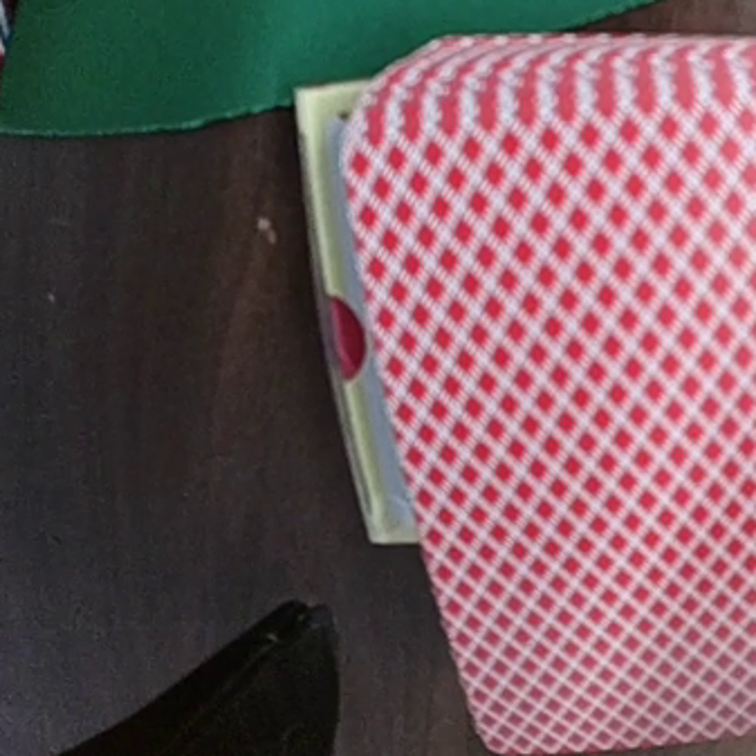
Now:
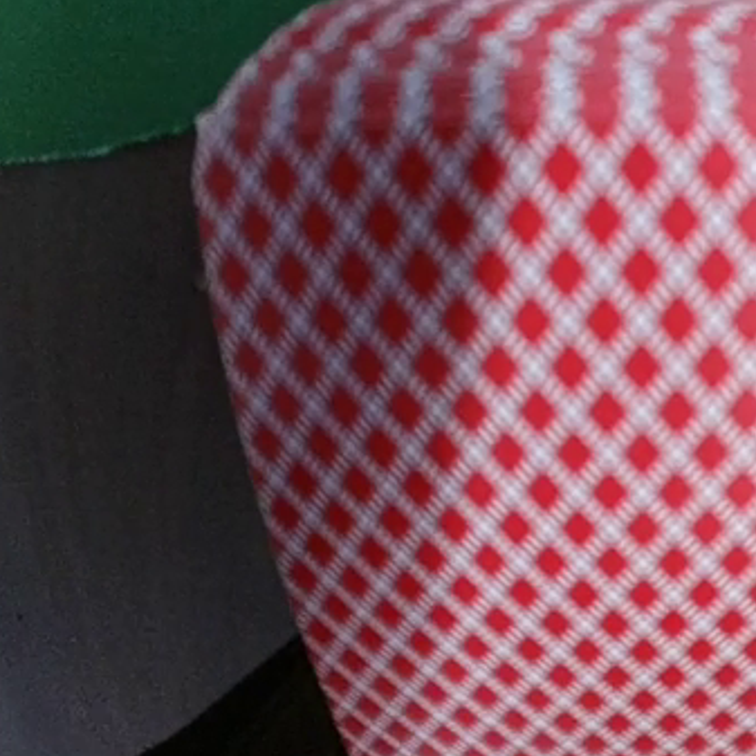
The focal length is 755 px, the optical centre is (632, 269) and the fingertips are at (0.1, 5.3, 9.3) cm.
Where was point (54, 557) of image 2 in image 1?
[102, 478]
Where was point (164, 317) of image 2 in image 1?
[229, 254]
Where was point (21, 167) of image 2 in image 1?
[120, 137]
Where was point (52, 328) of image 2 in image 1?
[130, 267]
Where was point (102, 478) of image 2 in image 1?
[159, 396]
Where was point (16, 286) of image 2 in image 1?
[101, 234]
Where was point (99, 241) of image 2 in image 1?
[181, 195]
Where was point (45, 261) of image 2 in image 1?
[131, 212]
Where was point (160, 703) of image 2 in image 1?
[178, 631]
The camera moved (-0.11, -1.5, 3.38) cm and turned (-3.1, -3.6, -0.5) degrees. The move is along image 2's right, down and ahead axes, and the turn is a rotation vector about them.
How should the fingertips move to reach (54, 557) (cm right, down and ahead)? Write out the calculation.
Same point in image 1: (102, 478)
Lens distortion: too large to triangulate
Estimated depth ~ 9.3 cm
Right of the camera ~ -9.5 cm
Down from the camera ~ 4.7 cm
From the fingertips = (right, down, depth) - fingertips = (-9.5, 4.7, 9.3) - (0.1, 5.3, 9.3) = (-9.6, -0.6, 0.0) cm
Between the fingers? no
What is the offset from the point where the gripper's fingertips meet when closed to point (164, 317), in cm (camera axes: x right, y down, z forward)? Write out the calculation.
Same point in image 1: (229, 254)
Lens distortion: too large to triangulate
Estimated depth ~ 7.9 cm
Right of the camera ~ -5.6 cm
Down from the camera ~ 0.6 cm
From the fingertips = (right, down, depth) - fingertips = (-5.6, 0.6, 7.9) - (0.1, 5.3, 9.3) = (-5.7, -4.7, -1.4) cm
Between the fingers? no
